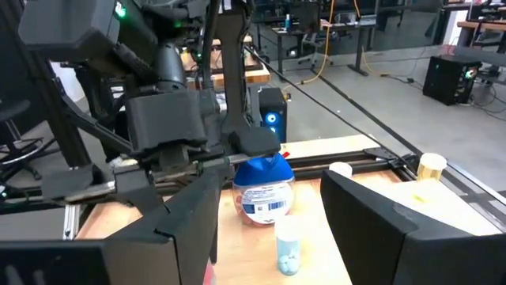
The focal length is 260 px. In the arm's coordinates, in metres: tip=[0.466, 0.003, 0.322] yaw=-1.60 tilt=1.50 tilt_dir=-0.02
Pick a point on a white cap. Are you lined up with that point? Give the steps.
White cap: pixel (432, 161)
Spot straight below the gripper: below the image
Error right in the image: about 0.208 m
Error up in the image: about 0.185 m
Image right, in the arm's axes = (cos(yaw), sin(yaw)) = (cos(-1.60), sin(-1.60)) = (-0.029, -1.000)
Image up, in the arm's axes = (-sin(yaw), cos(yaw)) = (1.000, -0.029)
Move = error right * image right + error up * image up = 0.208 * (-0.029, -1.000) + 0.185 * (1.000, -0.029) = (0.179, -0.213) m
Target = tip + move = (0.466, 0.003) + (0.179, -0.213) = (0.645, -0.210) m
Length of the move = sqrt(0.179^2 + (-0.213)^2) = 0.278 m
Lined up (within 0.02 m)? 0.278 >= 0.02, so no
